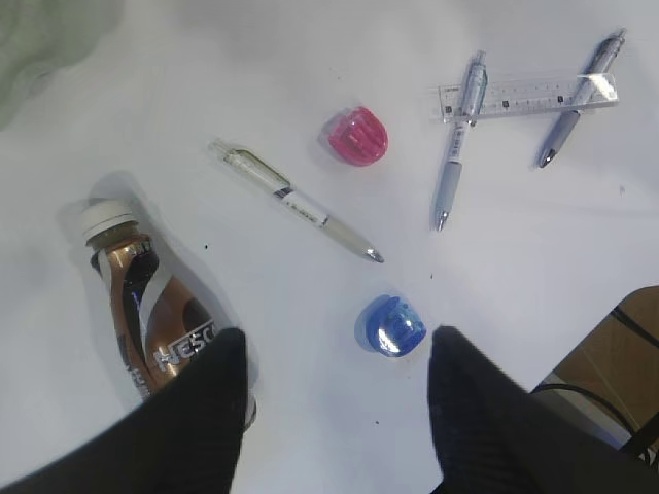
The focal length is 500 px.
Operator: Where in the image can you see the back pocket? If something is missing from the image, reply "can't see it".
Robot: can't see it
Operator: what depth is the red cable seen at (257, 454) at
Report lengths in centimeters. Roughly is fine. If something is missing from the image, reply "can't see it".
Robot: can't see it
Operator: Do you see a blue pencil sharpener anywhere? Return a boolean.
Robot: true
